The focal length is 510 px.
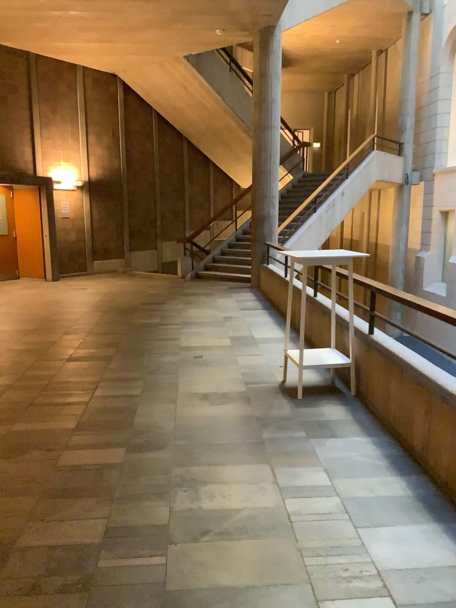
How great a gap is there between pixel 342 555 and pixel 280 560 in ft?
0.92

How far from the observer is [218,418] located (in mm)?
3740

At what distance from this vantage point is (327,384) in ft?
14.4

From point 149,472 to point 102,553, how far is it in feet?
2.36

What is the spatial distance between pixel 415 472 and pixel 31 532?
6.99 feet

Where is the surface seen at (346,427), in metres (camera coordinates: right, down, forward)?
(0.85, 0.92, 3.59)

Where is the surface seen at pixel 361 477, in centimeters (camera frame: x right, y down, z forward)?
(77, 104, 292)

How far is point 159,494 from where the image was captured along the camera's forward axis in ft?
9.00

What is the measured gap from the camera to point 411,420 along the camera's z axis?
322cm

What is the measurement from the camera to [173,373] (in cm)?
472

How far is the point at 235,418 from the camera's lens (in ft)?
12.3

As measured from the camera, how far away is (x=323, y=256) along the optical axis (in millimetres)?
4020

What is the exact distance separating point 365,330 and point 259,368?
116 centimetres

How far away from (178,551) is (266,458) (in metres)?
0.99

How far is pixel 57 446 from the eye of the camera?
3.28 metres

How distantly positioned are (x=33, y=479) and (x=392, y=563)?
195 cm

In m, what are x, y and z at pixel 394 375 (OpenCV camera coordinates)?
(1.16, 0.54, 3.50)

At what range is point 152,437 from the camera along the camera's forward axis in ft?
11.2
